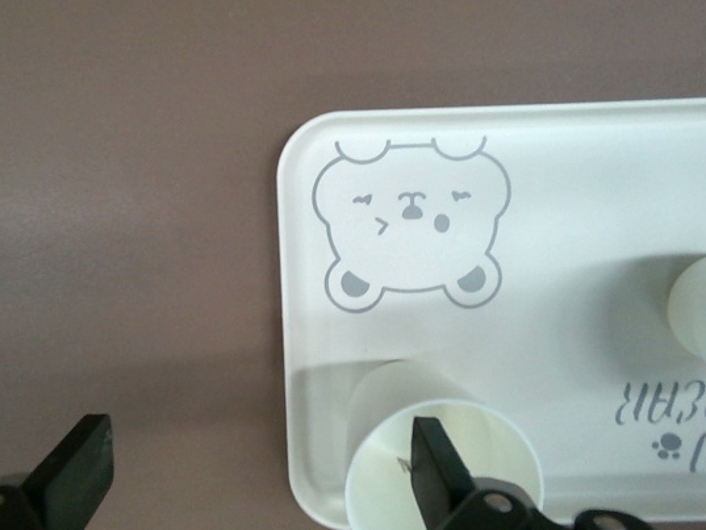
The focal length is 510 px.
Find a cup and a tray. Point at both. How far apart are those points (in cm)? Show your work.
Cup: pixel (688, 311), depth ~ 25.5 cm
Tray: pixel (556, 220), depth ~ 26.7 cm
Difference in the image plane ~ 7.6 cm
Depth difference = 26.7 - 25.5 = 1.2 cm
Distance = sqrt(difference in the image plane**2 + depth difference**2) = sqrt(7.6**2 + 1.2**2) = 7.7 cm
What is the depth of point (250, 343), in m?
0.277
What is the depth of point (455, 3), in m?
0.260
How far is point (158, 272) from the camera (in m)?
0.275
